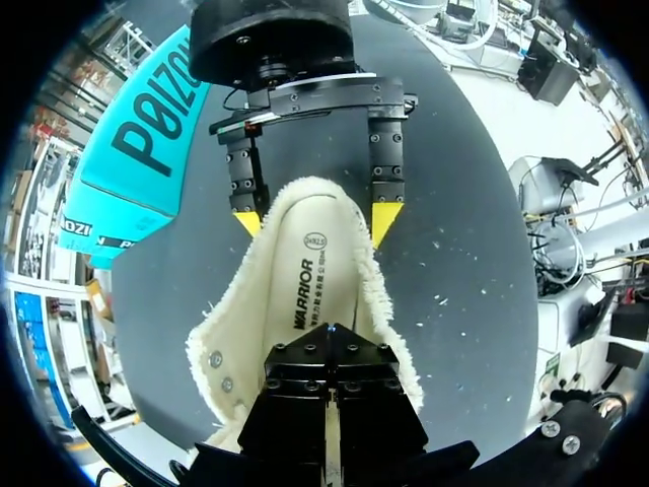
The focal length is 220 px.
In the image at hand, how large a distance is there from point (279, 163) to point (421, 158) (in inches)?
5.31

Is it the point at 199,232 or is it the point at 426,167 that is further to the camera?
the point at 199,232

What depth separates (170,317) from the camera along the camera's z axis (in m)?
0.198

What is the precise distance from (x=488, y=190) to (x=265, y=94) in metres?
0.196

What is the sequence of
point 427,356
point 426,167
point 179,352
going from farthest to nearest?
point 179,352 > point 426,167 > point 427,356

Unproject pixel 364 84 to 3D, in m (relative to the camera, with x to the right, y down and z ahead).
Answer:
(0.018, -0.088, 0.089)

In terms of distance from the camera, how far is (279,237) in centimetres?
14.7

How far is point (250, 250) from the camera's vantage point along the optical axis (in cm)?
12.5

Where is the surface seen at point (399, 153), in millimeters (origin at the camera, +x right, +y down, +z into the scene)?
(40, -56, 113)

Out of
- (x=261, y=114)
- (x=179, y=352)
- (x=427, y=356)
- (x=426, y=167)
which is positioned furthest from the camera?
(x=179, y=352)

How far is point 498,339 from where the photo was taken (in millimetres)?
132

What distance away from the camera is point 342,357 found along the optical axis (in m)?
0.076

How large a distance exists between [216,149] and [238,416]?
27.3cm

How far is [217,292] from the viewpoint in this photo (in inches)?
7.42

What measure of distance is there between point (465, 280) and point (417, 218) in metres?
0.065

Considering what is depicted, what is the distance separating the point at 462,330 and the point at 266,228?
0.169 m

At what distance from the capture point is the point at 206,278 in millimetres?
194

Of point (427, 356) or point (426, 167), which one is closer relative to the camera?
point (427, 356)

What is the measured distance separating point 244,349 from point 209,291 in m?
0.113

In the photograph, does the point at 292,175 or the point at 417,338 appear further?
the point at 292,175

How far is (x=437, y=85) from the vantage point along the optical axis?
179 mm

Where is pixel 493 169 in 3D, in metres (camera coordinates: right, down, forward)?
(0.159, -0.078, 0.154)

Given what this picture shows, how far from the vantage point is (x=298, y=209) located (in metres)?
0.146
